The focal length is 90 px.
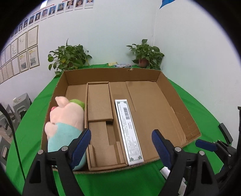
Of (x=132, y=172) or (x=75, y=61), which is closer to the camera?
(x=132, y=172)

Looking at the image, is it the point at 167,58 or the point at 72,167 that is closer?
the point at 72,167

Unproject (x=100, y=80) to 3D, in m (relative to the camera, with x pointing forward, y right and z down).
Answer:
(0.395, -0.093, -0.103)

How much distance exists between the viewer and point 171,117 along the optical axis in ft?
1.06

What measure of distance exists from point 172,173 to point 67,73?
423 millimetres

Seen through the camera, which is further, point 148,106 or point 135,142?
point 148,106

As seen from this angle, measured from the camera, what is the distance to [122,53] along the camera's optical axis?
1.10 meters

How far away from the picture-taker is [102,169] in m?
0.15

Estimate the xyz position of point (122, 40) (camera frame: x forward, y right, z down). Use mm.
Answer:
(988, 22, -811)

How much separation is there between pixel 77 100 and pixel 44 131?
0.420ft

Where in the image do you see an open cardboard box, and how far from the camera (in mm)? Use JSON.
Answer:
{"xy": [178, 105], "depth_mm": 321}

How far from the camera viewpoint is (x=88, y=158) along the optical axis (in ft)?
0.52

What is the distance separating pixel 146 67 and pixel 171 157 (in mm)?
1143

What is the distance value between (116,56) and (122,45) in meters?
0.17

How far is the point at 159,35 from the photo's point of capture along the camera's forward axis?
0.86 metres

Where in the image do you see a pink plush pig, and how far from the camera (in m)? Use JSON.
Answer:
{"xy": [65, 120], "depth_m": 0.175}

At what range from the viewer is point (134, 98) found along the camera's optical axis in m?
0.37

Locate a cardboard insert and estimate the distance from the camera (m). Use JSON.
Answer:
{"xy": [99, 102], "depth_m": 0.273}

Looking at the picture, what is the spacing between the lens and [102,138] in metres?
0.22

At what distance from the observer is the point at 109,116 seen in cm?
25.3

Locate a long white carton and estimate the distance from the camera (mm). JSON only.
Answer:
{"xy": [128, 129], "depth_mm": 216}
